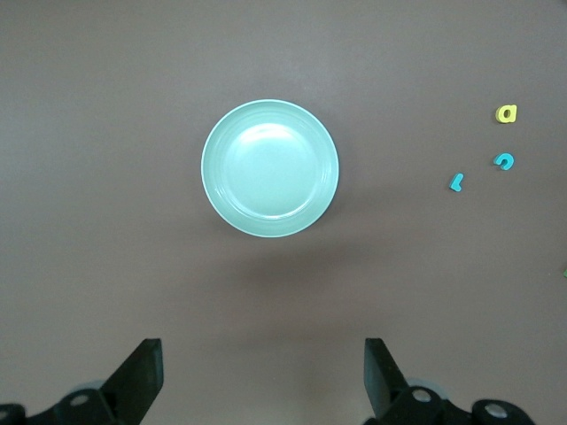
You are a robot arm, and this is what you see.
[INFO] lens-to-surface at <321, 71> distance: 0.484 metres.
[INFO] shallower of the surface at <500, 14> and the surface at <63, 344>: The surface at <500, 14>.
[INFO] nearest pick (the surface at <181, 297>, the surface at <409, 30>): The surface at <409, 30>.
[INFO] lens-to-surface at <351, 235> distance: 0.535 metres.
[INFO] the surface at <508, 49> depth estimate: 0.474 metres.
